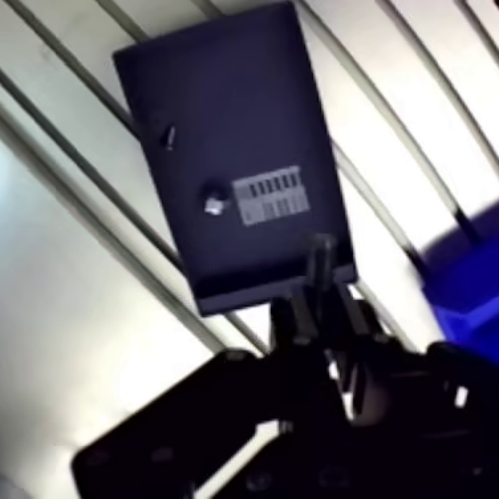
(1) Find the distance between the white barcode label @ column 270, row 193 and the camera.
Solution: Close to 0.374 m.
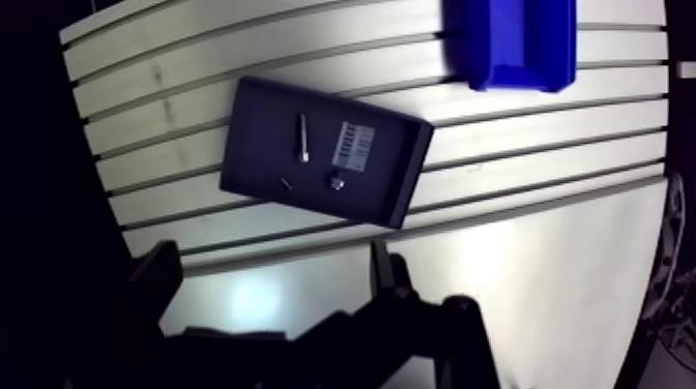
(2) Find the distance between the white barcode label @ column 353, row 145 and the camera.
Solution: Close to 0.433 m.
